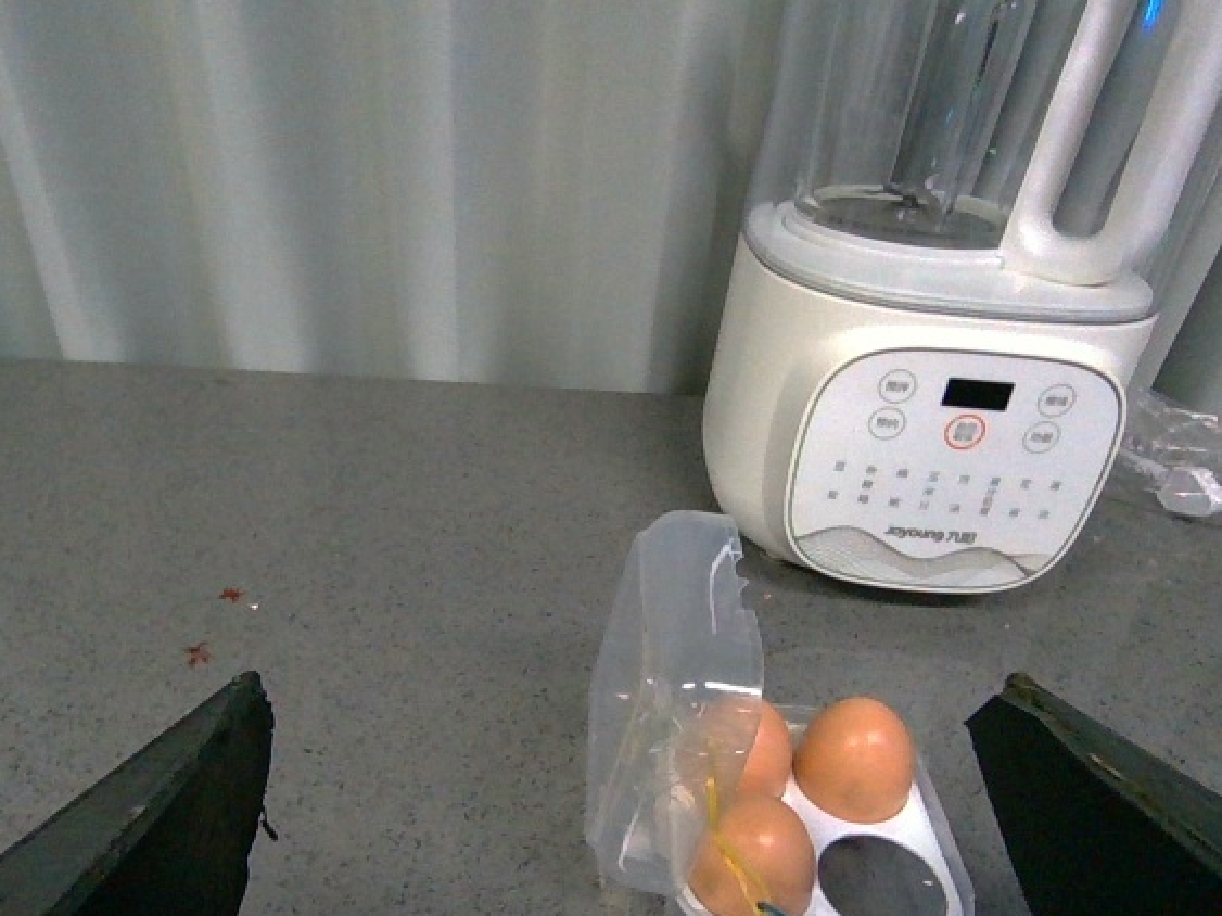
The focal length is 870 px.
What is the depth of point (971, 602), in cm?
49.1
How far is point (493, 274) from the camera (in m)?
0.661
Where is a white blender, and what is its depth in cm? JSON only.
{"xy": [977, 153], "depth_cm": 47.0}
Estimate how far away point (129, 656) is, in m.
0.414
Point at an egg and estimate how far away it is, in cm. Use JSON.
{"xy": [854, 760], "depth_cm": 31.5}
